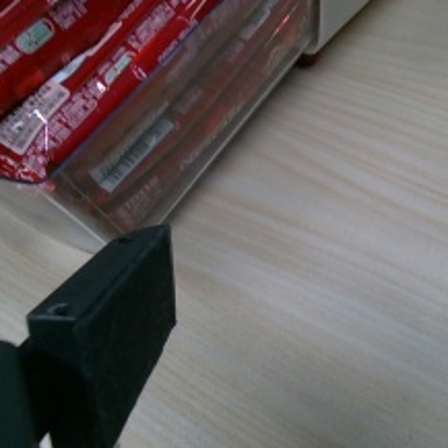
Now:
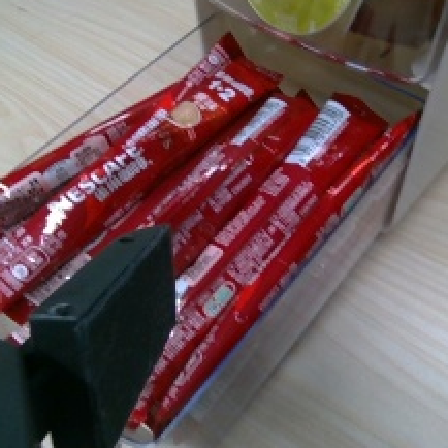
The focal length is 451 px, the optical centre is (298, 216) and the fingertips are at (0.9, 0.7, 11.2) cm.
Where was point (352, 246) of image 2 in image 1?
[270, 43]
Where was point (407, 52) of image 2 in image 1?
out of view
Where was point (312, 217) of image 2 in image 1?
out of view
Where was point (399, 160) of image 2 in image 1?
out of view
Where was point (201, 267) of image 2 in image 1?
[100, 40]
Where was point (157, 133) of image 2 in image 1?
out of view
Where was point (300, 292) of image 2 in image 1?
[212, 72]
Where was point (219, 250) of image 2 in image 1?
[119, 23]
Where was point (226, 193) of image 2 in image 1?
out of view
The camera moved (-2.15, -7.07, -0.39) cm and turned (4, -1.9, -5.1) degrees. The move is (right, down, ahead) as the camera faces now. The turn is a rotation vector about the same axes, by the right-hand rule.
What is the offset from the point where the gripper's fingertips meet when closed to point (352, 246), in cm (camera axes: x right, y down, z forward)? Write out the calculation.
Match in image 1: (270, 43)
Lens distortion: small
With the camera's turn undone = (270, 43) rotated by (-4, 1.9, 5.1) degrees = (299, 77)
Disparity in y = 77 - 246 = -169 px
Pixels from centre = 77 - 216 = -139 px
Depth = (focal length * move down - pixels from centre * move ahead) / disparity = (451 * (-7.07) - (-139) * (-0.39)) / (-169) = (-3188.57 - 54.21) / (-169) = -3242.78 / (-169) = 19.2 cm
Right of the camera = (x - centre x) * depth / focal length = (352 - 298) * 19.2 / 451 = 2.3 cm
Down from the camera = (y - centre y) * depth / focal length = (246 - 216) * 19.2 / 451 = 1.3 cm
From the fingertips = (right, down, depth) - fingertips = (2.3, 1.3, 19.2) - (0.9, 0.7, 11.2) = (1.4, 0.6, 8.0) cm
Between the fingers? no
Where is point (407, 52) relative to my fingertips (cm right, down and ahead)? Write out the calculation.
Match in image 1: out of view, so can't triangulate
Depth: about 15.3 cm
Right of the camera = (x - centre x) * depth / focal length = (407 - 298) * 15.3 / 451 = 3.7 cm
Down from the camera = (y - centre y) * depth / focal length = (52 - 216) * 15.3 / 451 = -5.6 cm
From the fingertips = (right, down, depth) - fingertips = (3.7, -5.6, 15.3) - (0.9, 0.7, 11.2) = (2.8, -6.3, 4.1) cm
Between the fingers? no
